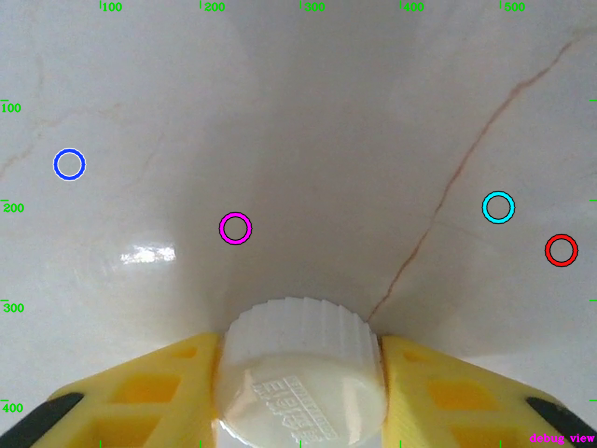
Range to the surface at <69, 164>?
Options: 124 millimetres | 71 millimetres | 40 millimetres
71 millimetres
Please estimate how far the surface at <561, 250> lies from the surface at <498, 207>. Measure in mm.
18 millimetres
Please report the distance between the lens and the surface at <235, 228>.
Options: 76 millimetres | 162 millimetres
76 millimetres
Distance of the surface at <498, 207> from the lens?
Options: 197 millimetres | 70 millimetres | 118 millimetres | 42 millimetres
70 millimetres
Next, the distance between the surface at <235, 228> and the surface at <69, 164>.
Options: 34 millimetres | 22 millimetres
34 millimetres
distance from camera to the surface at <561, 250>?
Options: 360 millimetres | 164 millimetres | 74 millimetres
74 millimetres
